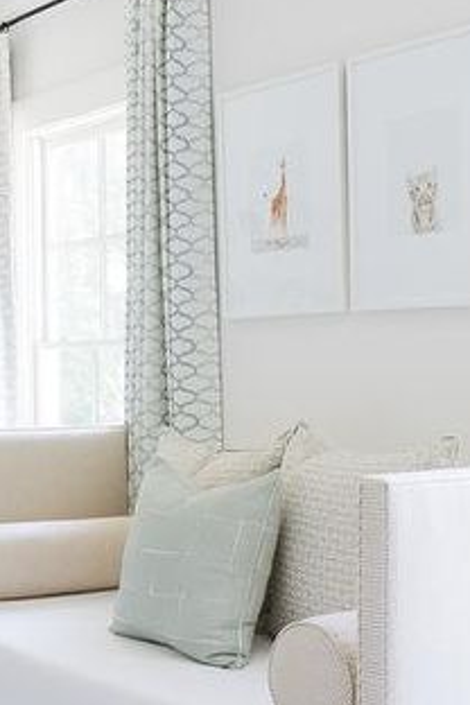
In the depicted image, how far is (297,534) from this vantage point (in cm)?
269

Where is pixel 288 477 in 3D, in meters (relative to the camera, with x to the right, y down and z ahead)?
(0.12, 0.27, 2.78)

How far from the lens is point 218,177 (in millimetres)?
3833

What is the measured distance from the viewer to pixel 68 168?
472cm

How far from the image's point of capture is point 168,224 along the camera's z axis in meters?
3.84

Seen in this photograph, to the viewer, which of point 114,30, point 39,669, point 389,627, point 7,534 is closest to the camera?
point 389,627

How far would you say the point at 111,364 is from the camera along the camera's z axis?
4482 millimetres

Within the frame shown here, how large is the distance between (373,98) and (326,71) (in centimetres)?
20

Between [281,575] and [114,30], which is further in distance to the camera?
[114,30]

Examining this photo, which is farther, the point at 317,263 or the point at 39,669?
the point at 317,263

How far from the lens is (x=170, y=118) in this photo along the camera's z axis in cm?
387

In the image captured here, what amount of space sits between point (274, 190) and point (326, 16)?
18.6 inches

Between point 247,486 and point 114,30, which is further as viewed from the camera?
point 114,30

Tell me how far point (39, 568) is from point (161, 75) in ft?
5.09

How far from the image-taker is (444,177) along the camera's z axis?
10.4ft

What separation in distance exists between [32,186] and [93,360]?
28.6 inches

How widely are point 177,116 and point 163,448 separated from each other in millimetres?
1154

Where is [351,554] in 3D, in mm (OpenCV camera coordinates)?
(232, 403, 2542)

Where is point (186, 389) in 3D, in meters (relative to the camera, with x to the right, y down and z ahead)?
(-0.14, 0.11, 3.80)

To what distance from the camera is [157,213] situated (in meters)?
3.91

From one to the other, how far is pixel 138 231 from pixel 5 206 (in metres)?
0.99

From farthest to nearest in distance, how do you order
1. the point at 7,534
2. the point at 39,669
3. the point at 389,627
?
the point at 7,534
the point at 39,669
the point at 389,627

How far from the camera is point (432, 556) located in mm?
1809
